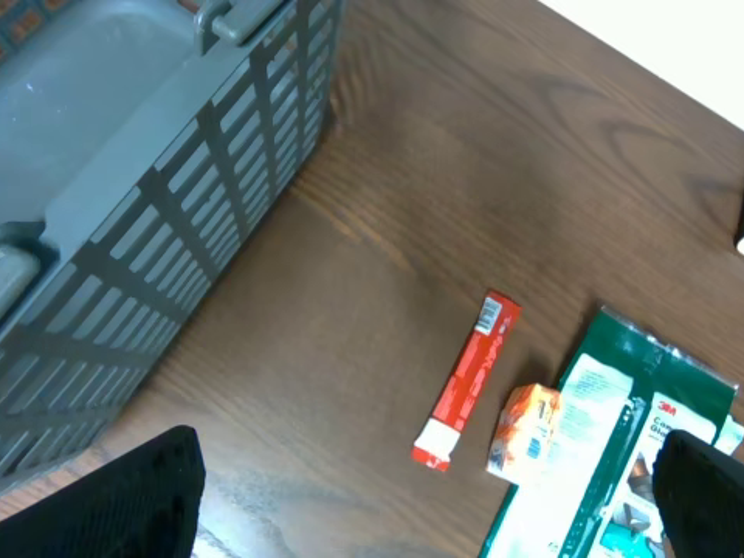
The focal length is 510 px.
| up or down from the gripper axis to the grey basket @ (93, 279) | Down. |
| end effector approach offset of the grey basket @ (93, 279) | 118 mm. |
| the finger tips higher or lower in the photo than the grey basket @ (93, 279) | Lower. |
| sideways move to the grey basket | 143 mm to the left. |
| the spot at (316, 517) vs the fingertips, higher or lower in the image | Lower. |
